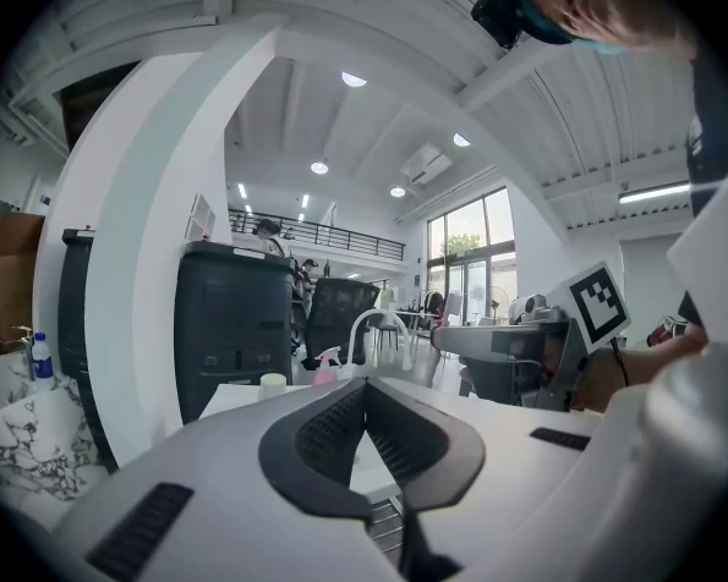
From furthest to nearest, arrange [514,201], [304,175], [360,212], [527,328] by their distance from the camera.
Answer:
[360,212] > [304,175] > [514,201] > [527,328]

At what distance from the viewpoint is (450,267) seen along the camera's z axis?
18.457 ft

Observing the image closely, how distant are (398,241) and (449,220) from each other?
7.199ft

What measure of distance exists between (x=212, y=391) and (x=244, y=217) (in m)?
6.161

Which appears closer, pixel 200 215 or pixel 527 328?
pixel 527 328

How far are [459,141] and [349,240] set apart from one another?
4.416 metres

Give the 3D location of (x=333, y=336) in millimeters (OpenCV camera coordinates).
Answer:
(-212, 321, 1257)

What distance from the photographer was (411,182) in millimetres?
5121

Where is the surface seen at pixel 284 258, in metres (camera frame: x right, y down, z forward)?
(-0.372, -0.150, 0.813)

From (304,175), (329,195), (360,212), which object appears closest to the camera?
(304,175)

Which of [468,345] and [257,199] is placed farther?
[257,199]

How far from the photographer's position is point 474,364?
16.9 cm

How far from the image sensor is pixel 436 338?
6.88 inches

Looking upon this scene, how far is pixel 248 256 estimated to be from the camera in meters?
0.676

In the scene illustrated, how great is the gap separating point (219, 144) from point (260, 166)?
3.713m

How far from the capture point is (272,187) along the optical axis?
5155mm

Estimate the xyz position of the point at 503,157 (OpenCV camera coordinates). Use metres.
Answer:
(1.411, -1.338, 1.334)

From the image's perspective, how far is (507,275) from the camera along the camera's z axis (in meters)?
3.998

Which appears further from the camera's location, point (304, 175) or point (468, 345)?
point (304, 175)

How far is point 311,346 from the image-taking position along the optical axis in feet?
3.775

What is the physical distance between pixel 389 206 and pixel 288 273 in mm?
6807

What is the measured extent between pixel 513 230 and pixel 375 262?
14.713ft

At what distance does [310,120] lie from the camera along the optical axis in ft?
12.334
